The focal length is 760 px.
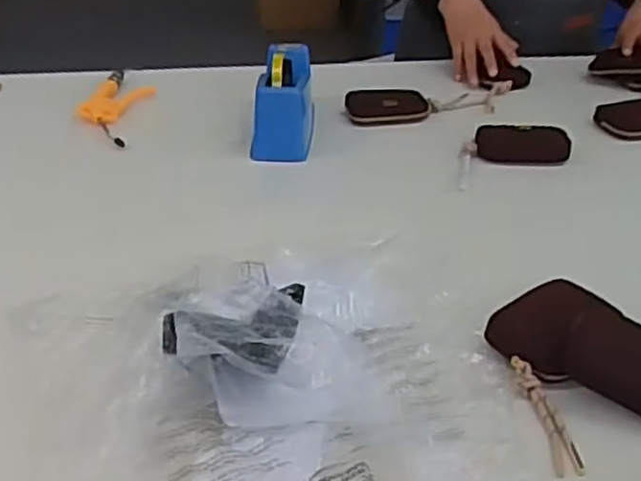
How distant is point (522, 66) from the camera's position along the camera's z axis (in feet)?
3.730

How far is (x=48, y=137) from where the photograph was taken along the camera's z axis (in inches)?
38.35

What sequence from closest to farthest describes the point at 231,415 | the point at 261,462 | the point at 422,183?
the point at 261,462 → the point at 231,415 → the point at 422,183

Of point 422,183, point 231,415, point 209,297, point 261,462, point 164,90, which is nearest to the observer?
point 261,462

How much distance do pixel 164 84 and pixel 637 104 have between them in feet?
2.241

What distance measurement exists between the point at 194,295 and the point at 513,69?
65.7cm

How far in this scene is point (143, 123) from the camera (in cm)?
104.0

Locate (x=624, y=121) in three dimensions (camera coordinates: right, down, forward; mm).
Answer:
(390, -153, 978)

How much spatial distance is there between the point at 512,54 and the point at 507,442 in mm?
718

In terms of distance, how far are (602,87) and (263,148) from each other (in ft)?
1.665

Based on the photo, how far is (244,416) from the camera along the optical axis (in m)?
0.580

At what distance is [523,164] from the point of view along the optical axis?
91.0 cm

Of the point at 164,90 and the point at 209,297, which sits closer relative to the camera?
the point at 209,297

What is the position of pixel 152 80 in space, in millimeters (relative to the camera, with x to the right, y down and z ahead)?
(-260, -249, 1187)

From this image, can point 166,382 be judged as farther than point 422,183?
No

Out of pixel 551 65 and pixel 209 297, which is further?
pixel 551 65

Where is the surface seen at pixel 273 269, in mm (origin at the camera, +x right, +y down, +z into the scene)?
(-44, 28, 723)

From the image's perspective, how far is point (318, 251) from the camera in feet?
2.415

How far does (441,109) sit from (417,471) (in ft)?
2.121

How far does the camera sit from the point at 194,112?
1.078 metres

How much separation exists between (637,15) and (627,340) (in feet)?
2.314

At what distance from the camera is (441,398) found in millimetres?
591

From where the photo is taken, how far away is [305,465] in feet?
1.741
